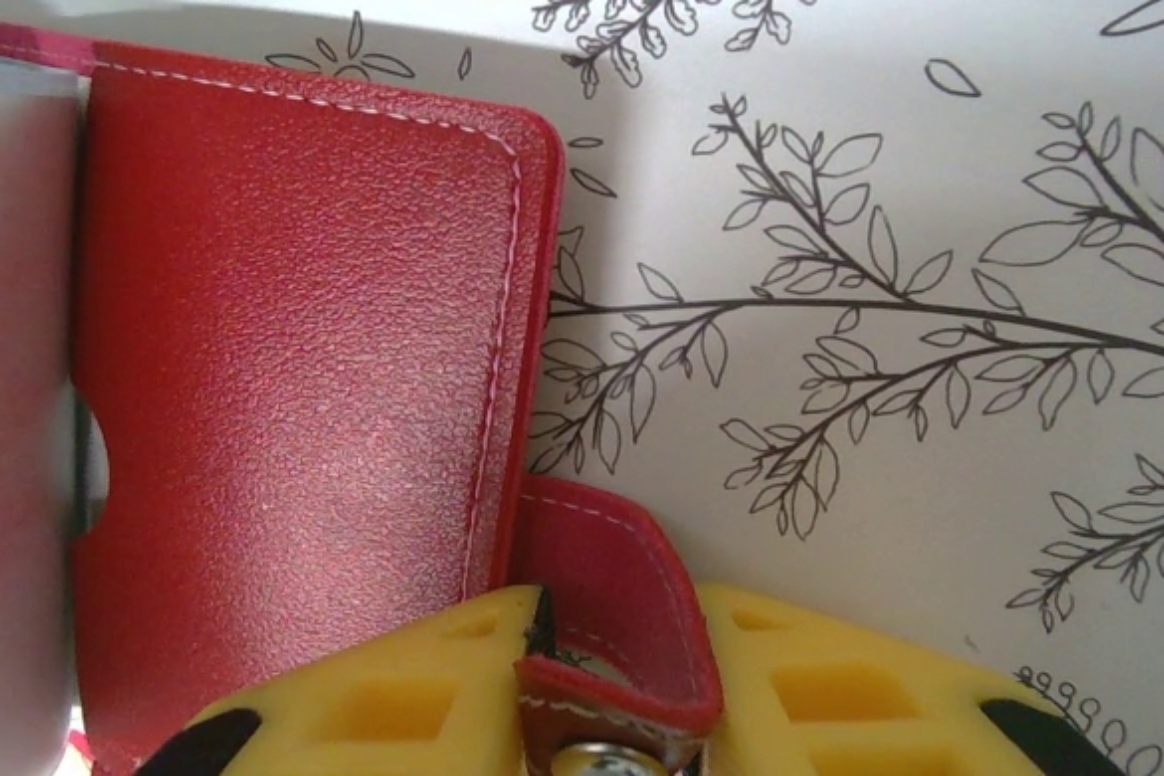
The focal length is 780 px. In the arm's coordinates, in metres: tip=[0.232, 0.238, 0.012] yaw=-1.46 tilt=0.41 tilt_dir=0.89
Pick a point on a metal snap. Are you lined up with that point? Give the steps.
Metal snap: at (605, 769)
Where the gripper would land: (614, 617)
Offset right in the image ≈ 0.006 m
Offset up in the image ≈ 0.000 m
Image right, in the arm's axes = (cos(yaw), sin(yaw)) = (cos(-1.46), sin(-1.46)) = (0.111, -0.994)
Image up, in the arm's axes = (-sin(yaw), cos(yaw)) = (0.994, 0.111)
Move = offset right × image right + offset up × image up = 0.006 × (0.111, -0.994) + 0.000 × (0.994, 0.111) = (0.001, -0.006) m
New position = tip + move = (0.232, 0.238) + (0.001, -0.006) = (0.233, 0.232) m
Distance to move = √(0.001² + (-0.006)²) = 0.006 m
Lined up (within 0.02 m)? 0.006 < 0.02, so yes
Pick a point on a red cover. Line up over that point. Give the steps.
Red cover: at (301, 402)
Where the gripper would land: (614, 617)
Offset right in the image ≈ -0.034 m
Offset up in the image ≈ 0.027 m
Image right, in the arm's axes = (cos(yaw), sin(yaw)) = (cos(-1.46), sin(-1.46)) = (0.111, -0.994)
Image up, in the arm's axes = (-sin(yaw), cos(yaw)) = (0.994, 0.111)
Move = offset right × image right + offset up × image up = -0.034 × (0.111, -0.994) + 0.027 × (0.994, 0.111) = (0.023, 0.037) m
New position = tip + move = (0.232, 0.238) + (0.023, 0.037) = (0.255, 0.275) m
Distance to move = √(0.023² + 0.037²) = 0.044 m
Already lined up (within 0.02 m)? 0.044 ≥ 0.02, so no
